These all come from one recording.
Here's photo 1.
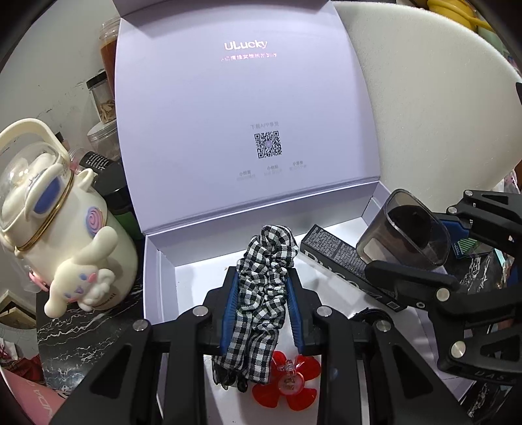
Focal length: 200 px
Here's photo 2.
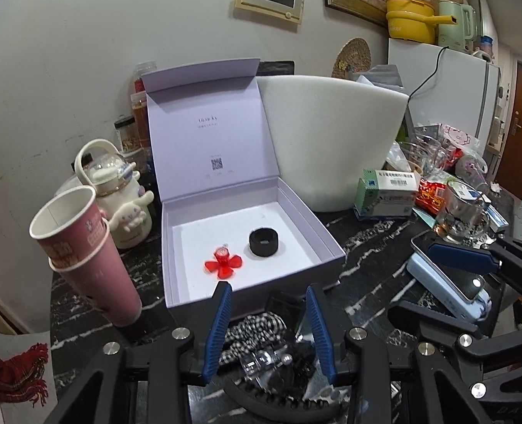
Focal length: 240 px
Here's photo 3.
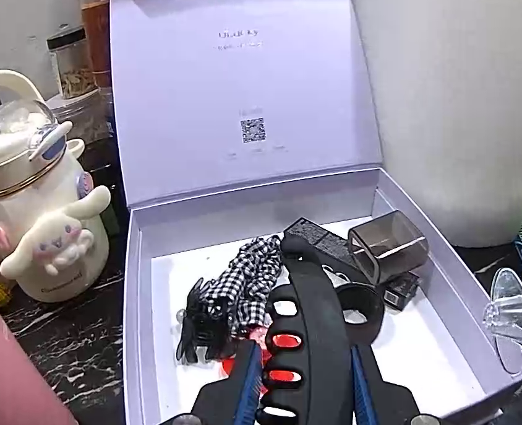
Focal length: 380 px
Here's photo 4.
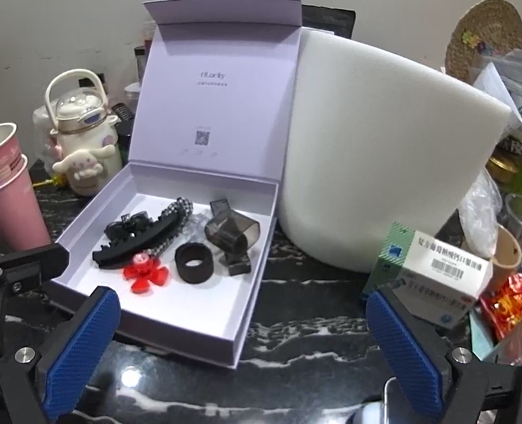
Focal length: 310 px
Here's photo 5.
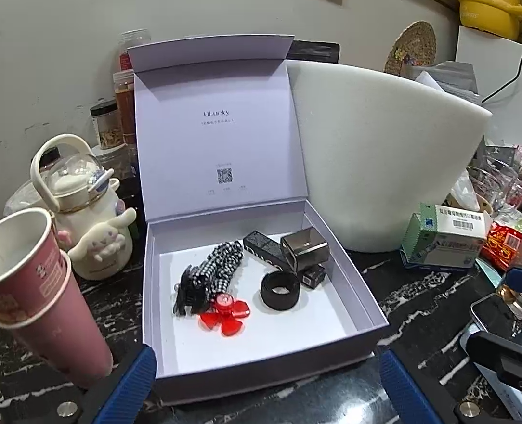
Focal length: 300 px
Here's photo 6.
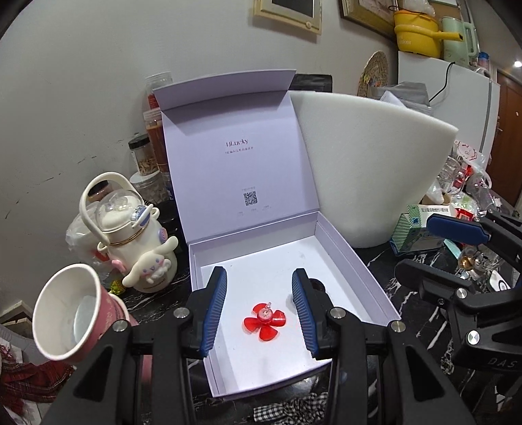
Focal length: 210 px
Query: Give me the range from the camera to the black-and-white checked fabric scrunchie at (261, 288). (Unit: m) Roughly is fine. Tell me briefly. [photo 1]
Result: Looks like 0.11 metres.
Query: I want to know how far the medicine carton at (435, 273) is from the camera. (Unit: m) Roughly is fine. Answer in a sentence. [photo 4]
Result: I'd estimate 0.26 metres.
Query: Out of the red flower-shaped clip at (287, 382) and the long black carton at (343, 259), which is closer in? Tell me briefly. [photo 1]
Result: the red flower-shaped clip
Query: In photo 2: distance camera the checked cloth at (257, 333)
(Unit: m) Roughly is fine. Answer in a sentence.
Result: It's 0.22 metres away.
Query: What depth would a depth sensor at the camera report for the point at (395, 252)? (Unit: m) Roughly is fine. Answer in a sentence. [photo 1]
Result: It's roughly 0.10 metres from the lens.
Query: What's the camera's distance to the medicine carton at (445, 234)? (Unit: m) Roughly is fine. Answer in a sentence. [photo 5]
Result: It's roughly 0.34 metres from the lens.
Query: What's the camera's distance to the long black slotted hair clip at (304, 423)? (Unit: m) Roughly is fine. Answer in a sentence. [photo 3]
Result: The long black slotted hair clip at (304, 423) sits about 0.09 metres away.
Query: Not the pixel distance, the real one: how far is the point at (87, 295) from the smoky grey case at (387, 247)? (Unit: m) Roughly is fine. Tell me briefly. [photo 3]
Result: 0.25 metres
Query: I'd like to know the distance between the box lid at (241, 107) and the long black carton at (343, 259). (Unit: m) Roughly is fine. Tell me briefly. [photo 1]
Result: Around 0.15 metres, point to point.
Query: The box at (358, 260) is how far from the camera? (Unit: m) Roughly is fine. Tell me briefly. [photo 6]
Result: Looks like 0.26 metres.
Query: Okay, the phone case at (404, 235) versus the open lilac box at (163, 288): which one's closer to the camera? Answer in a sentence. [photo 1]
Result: It looks like the phone case is nearer.
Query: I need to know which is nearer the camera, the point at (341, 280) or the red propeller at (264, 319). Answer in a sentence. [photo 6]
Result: It looks like the red propeller at (264, 319) is nearer.
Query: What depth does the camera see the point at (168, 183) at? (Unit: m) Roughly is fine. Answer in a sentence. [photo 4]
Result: The camera is 0.43 metres from the point at (168, 183).
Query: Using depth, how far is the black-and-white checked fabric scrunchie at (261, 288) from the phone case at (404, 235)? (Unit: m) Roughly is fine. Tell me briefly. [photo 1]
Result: Around 0.09 metres, point to point.
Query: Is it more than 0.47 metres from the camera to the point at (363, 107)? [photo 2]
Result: No.
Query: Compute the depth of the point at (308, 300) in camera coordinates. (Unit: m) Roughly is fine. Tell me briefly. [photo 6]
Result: About 0.09 metres from the camera.
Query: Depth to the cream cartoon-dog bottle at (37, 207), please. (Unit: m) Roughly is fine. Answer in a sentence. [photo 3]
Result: It's about 0.24 metres away.
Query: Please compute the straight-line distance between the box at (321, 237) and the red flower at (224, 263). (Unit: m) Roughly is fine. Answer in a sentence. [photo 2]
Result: It's about 0.14 metres.
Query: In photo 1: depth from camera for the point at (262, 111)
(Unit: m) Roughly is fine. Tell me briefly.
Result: Roughly 0.13 metres from the viewpoint.
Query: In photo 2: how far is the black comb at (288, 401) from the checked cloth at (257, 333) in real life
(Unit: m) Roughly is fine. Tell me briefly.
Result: About 0.08 metres.
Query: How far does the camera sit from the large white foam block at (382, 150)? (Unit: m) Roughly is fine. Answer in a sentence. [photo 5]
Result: I'd estimate 0.34 metres.
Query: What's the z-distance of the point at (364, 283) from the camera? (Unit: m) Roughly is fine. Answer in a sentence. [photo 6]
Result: The depth is 0.25 metres.
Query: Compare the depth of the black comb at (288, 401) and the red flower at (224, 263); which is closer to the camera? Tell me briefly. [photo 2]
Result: The black comb, I think.
